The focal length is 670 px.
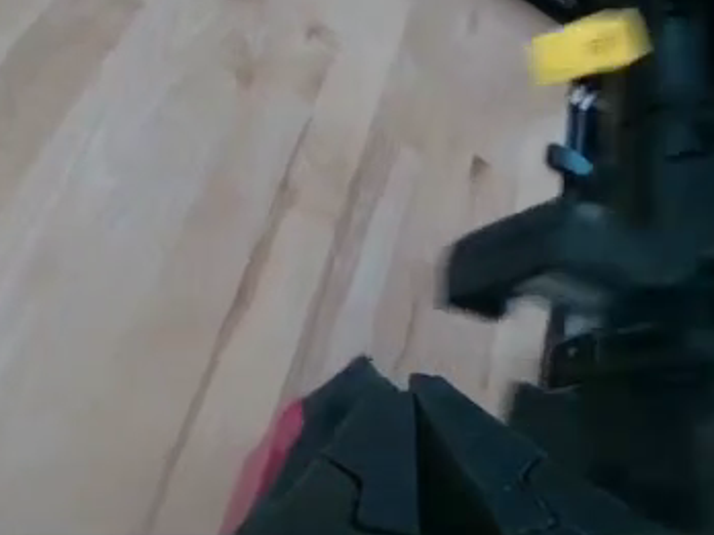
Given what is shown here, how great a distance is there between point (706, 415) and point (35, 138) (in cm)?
37.5

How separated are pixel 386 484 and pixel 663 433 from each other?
0.154 m

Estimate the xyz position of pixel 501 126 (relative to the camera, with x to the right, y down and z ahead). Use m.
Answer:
(0.131, -0.128, 0.609)

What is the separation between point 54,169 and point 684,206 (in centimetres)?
33.7

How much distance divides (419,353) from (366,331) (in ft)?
0.137

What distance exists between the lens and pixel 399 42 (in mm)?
592

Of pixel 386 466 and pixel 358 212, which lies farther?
pixel 358 212

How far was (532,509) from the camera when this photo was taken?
6.3cm

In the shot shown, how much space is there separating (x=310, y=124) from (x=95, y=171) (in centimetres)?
16.7

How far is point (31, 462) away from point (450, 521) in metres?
0.301

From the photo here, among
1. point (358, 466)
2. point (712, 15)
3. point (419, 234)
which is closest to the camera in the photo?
point (358, 466)

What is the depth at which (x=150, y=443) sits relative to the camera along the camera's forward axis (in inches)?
13.69

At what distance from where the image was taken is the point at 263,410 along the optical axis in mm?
385

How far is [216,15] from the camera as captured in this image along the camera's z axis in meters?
0.504

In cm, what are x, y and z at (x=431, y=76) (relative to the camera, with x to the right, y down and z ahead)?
(6.6, -16.8, 59.1)

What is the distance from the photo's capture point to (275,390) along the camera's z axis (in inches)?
15.54

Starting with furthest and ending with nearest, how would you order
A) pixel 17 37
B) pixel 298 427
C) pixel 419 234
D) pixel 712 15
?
pixel 419 234 → pixel 17 37 → pixel 298 427 → pixel 712 15

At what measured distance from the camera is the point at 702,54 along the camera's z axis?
0.743 feet

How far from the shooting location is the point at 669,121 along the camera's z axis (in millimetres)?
220

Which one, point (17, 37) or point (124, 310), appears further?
point (17, 37)

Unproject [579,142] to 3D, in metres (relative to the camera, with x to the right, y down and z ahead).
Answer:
(0.217, -0.122, 0.655)

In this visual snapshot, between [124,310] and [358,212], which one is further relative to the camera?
[358,212]

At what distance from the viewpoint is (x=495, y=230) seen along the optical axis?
0.589ft
